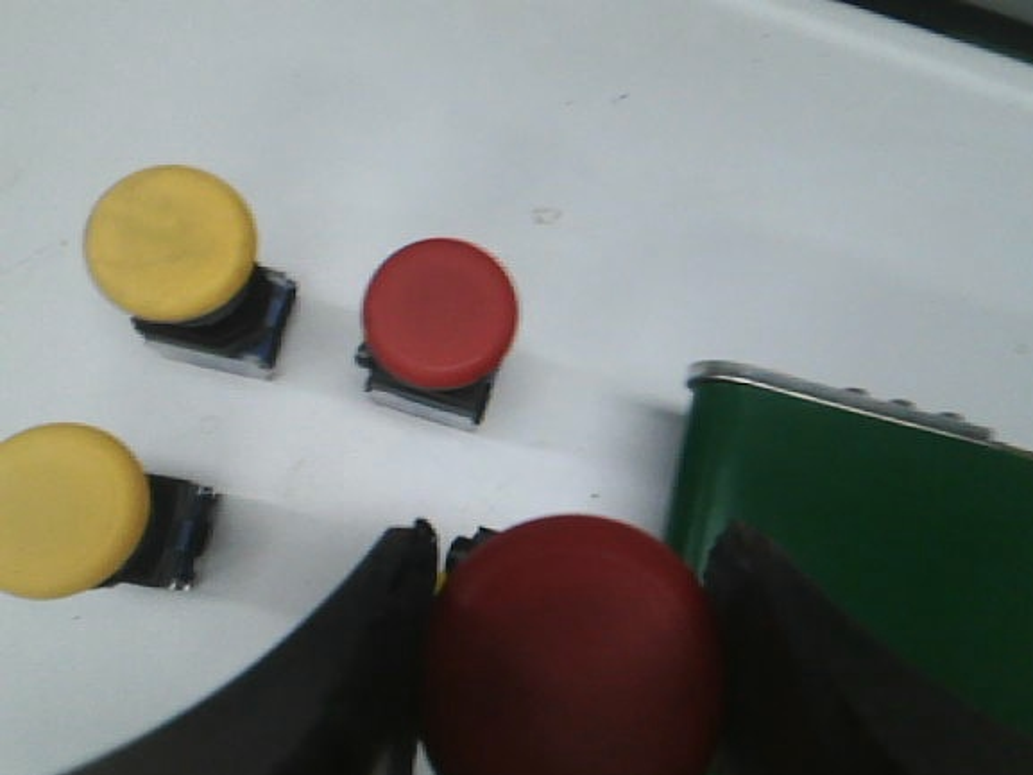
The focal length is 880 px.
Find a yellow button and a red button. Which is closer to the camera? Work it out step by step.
Yellow button: at (74, 487), depth ≈ 19.0 cm
Red button: at (439, 308), depth ≈ 21.2 cm
Depths: 19.0 < 21.2
Closer to the camera: yellow button
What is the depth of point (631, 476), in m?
0.29
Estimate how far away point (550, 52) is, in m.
0.32
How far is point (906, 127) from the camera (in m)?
0.33
